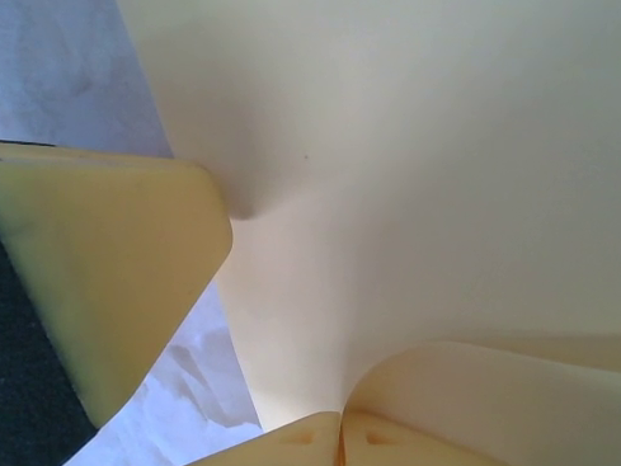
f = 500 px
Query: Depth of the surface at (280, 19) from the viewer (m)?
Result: 0.08 m
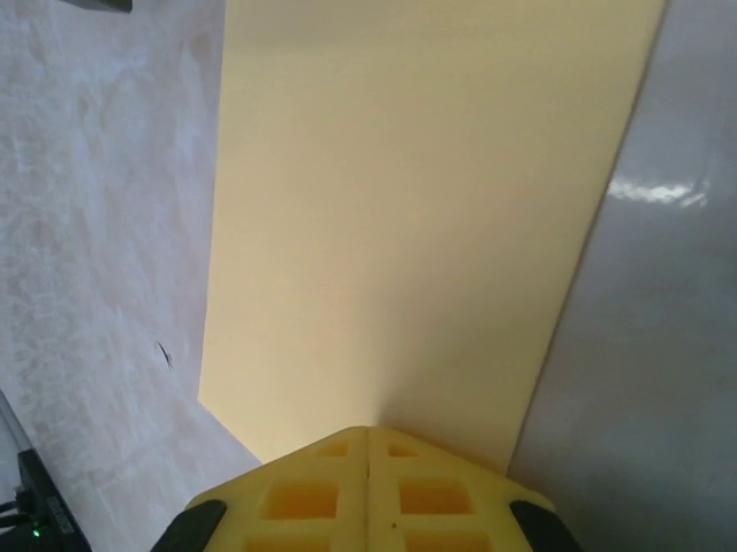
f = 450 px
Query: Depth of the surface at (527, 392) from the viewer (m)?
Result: 0.07 m
